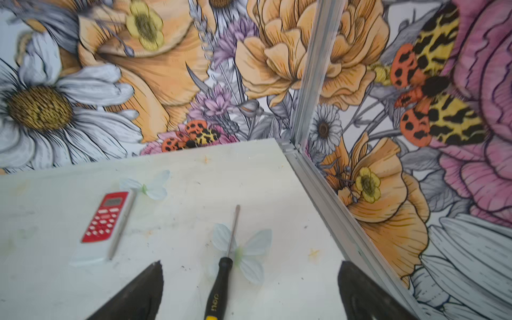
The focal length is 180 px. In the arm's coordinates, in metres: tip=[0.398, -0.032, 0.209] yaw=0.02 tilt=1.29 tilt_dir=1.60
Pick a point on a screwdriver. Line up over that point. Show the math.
Screwdriver: at (221, 279)
Going straight down, the gripper lands: below the image
Gap right in the image ≈ -0.039 m
Gap up in the image ≈ 0.051 m
Image right, in the arm's axes = (cos(yaw), sin(yaw)) = (cos(0.02), sin(0.02)) = (1.000, 0.020)
Image up, in the arm's axes = (-sin(yaw), cos(yaw)) = (-0.020, 1.000)
Move = gap right × image right + gap up × image up = -0.039 × (1.000, 0.020) + 0.051 × (-0.020, 1.000) = (-0.040, 0.050) m
Goal = tip + move = (0.398, -0.032) + (-0.040, 0.050) = (0.358, 0.018) m
Distance to move = √((-0.040)² + 0.050²) = 0.064 m
Lined up before moving (within 0.02 m)? 0.064 ≥ 0.02, so no
